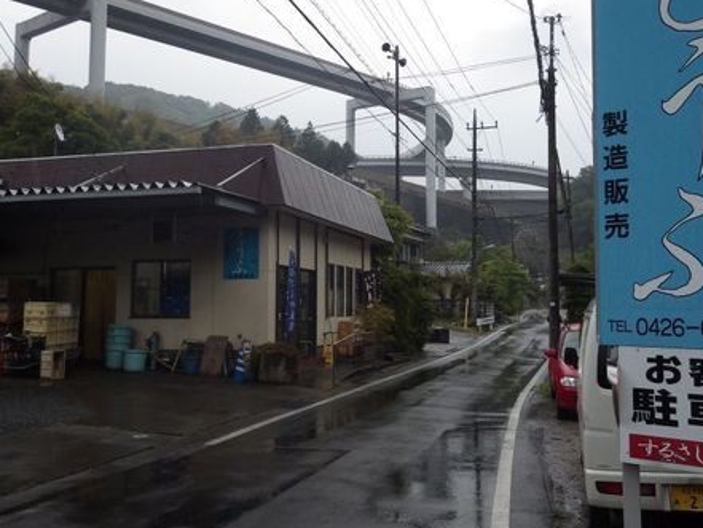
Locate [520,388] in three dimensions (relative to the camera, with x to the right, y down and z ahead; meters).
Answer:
(3.78, 2.78, 16.91)

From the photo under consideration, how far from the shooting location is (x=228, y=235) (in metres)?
17.8

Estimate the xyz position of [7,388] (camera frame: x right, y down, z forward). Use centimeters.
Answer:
(-636, 229, 1422)

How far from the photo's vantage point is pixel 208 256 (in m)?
17.9

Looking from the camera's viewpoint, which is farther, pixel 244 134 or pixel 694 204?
pixel 244 134

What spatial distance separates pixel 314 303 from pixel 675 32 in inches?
689

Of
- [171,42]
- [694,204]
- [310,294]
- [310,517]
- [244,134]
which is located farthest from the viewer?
[171,42]

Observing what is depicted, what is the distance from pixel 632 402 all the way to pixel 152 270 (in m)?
15.8

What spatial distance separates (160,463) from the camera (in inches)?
340

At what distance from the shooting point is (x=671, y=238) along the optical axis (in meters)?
3.59

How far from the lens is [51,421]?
11.0 metres

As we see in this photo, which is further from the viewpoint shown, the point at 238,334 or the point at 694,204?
the point at 238,334

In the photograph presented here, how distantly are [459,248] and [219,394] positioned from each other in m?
58.0

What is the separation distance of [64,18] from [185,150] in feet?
153

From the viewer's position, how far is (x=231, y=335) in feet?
57.5

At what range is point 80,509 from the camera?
6.67 m

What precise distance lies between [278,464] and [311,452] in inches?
31.6

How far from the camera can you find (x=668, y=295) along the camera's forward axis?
11.8 feet

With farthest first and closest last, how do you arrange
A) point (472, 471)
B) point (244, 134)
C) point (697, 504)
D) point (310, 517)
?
point (244, 134)
point (472, 471)
point (310, 517)
point (697, 504)

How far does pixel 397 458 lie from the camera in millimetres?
8907

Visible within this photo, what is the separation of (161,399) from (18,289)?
630 cm

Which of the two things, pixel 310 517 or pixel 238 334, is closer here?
pixel 310 517

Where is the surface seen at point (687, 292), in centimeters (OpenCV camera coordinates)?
(158, 13, 353)
